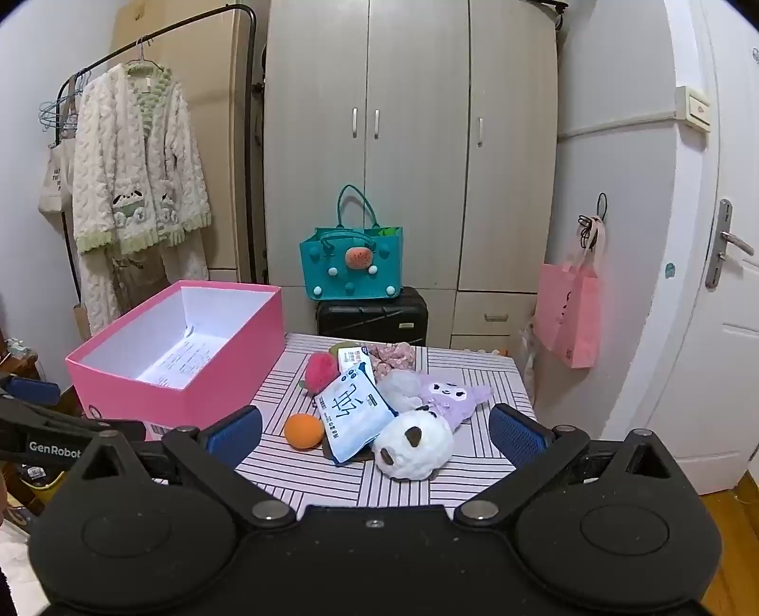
Is the orange ball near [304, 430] or the blue-and-white tissue pack the larger object in real life? The blue-and-white tissue pack.
Determine if the purple plush sits right or left of the orange ball in the picture. Right.
Considering the location of the orange ball near [304, 430], what displacement along the camera's left/right, up/down and forward/back would the blue-and-white tissue pack near [351, 407] need to reach it? Report lengths in m. Roughly is fine. 0.05 metres to the left, then 0.02 metres down, then 0.02 metres back.
